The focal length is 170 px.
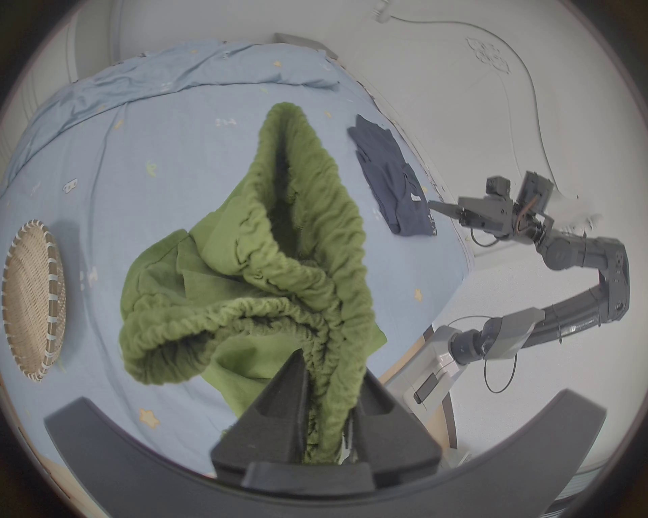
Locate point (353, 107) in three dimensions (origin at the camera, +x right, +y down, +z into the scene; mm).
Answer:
(122, -625, 572)

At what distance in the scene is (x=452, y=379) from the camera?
0.338m

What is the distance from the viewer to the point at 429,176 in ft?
2.127

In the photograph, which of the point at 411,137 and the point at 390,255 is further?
the point at 411,137

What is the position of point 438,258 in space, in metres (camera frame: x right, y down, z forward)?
(0.375, -0.005, 0.509)

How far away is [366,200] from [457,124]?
22.56 inches

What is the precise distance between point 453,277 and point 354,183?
46.4cm

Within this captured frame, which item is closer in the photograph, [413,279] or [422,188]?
[413,279]

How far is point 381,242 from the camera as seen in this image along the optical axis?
16.27 inches

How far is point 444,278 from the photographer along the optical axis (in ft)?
1.641

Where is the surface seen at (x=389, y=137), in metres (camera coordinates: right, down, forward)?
(0.259, -0.480, 0.577)

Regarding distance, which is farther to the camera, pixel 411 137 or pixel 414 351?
pixel 411 137

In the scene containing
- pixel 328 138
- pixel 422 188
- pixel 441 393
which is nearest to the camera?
pixel 441 393

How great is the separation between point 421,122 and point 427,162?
19.3 centimetres

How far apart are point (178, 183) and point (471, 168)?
0.912 m

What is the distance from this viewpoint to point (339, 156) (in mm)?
438

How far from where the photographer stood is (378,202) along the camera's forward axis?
17.49 inches

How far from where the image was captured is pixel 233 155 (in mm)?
309

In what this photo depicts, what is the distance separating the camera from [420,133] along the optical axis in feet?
2.048

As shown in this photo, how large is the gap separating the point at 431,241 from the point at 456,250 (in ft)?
0.581

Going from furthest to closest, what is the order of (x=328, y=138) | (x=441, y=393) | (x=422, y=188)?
(x=422, y=188)
(x=328, y=138)
(x=441, y=393)

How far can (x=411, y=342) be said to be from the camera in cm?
37.5

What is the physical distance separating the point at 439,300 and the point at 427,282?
78 mm
